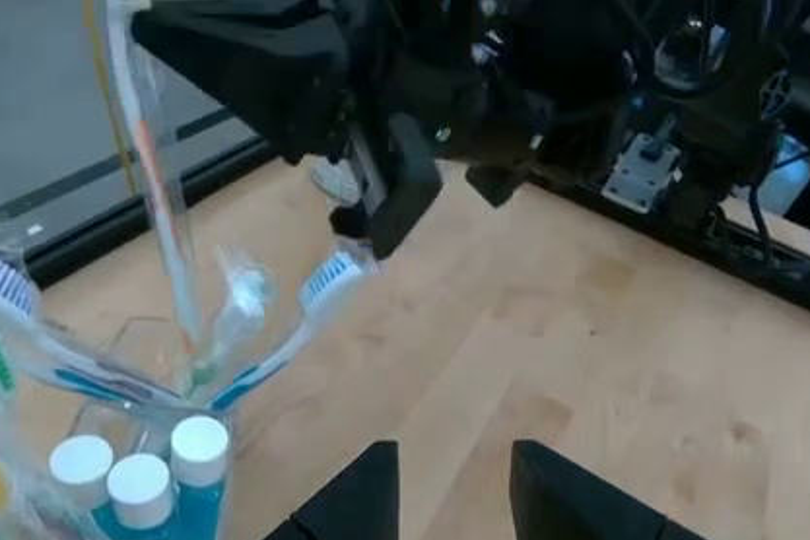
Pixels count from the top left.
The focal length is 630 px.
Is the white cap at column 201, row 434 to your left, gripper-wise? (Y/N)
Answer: Y.
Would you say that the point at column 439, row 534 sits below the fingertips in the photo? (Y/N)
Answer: Y.
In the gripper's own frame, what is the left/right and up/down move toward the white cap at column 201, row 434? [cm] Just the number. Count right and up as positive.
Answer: (-8.8, -6.2)
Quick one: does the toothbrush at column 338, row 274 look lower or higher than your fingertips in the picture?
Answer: Higher.
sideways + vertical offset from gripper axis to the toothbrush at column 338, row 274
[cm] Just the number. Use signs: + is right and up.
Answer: (-3.1, +0.3)
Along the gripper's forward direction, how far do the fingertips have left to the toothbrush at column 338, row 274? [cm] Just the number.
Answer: 13.2
